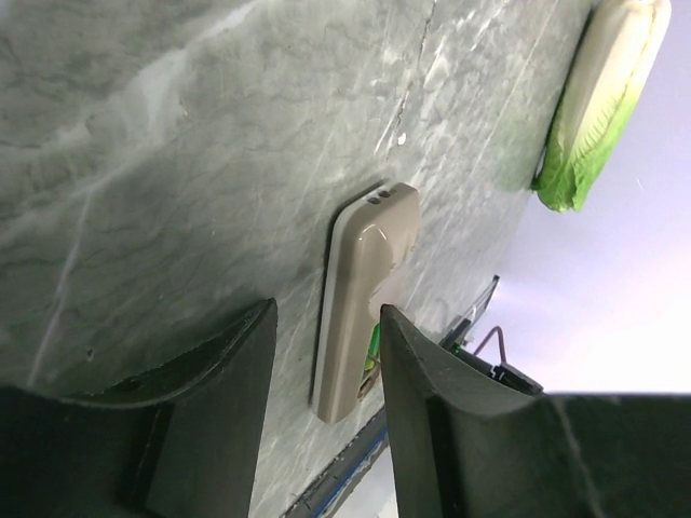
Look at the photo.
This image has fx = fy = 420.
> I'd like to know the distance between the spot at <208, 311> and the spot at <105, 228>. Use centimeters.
4.5cm
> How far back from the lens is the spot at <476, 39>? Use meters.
0.205m
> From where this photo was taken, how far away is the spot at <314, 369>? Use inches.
8.5in
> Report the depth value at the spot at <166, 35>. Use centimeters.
7.8cm
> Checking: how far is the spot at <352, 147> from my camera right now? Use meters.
0.152m
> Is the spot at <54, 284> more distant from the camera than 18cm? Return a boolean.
false
